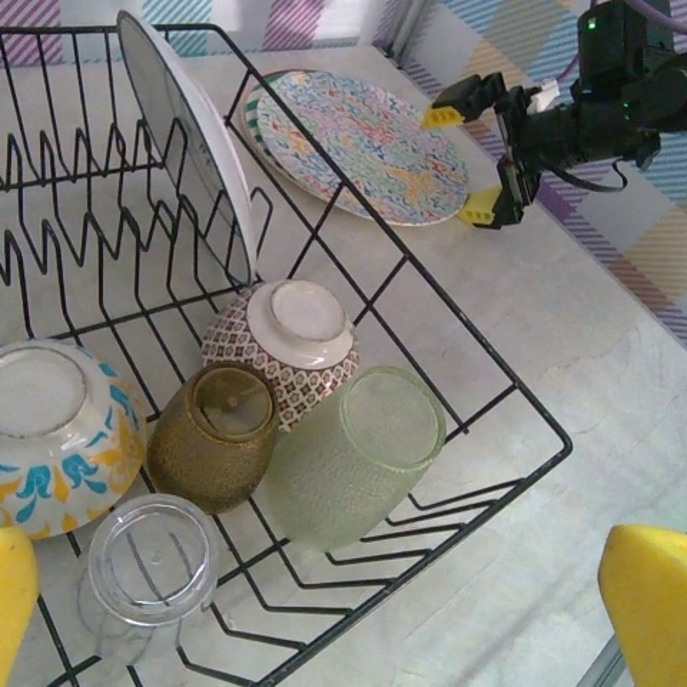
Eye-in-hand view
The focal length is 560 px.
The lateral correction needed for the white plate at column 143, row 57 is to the left.
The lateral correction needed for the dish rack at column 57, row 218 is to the left.
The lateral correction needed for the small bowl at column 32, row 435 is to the left.
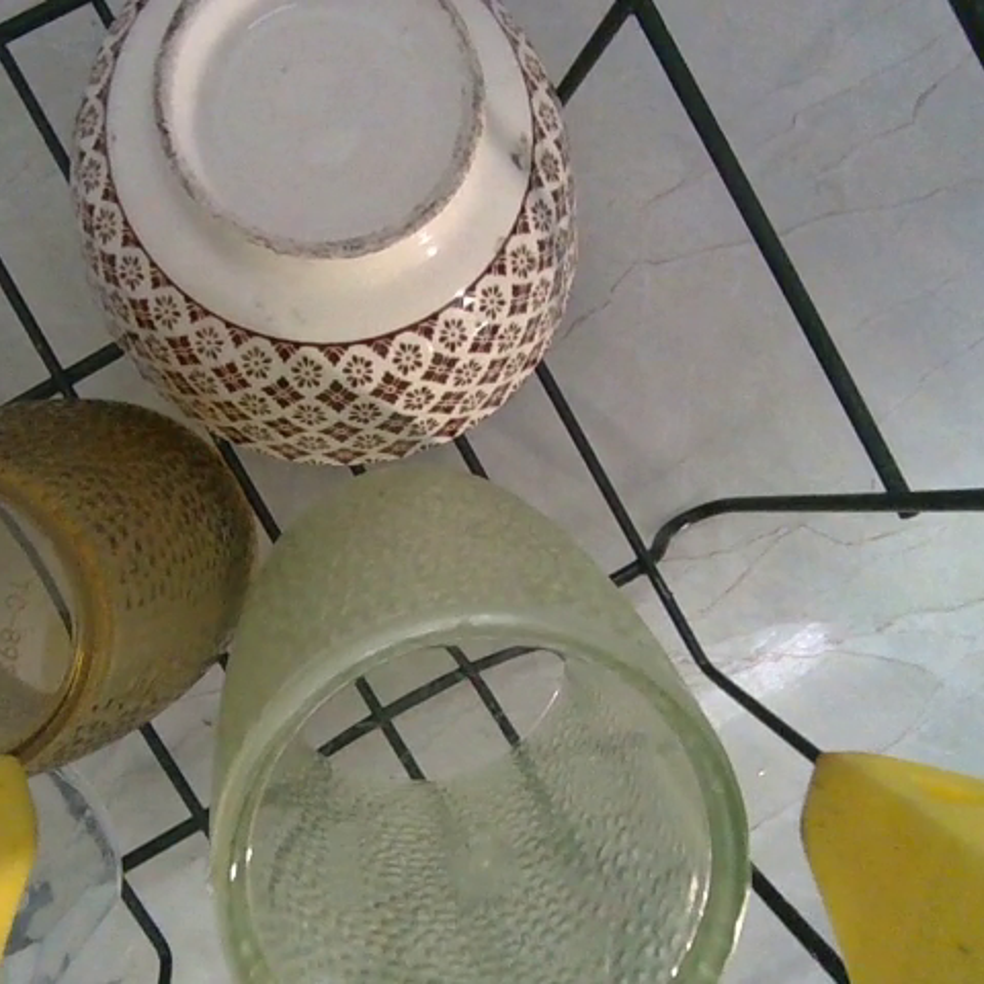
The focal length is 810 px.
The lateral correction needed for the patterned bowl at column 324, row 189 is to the left.
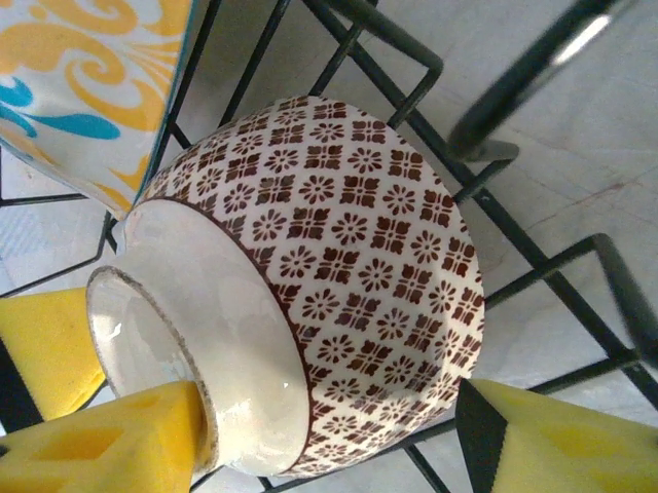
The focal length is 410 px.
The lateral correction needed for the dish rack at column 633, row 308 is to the right.
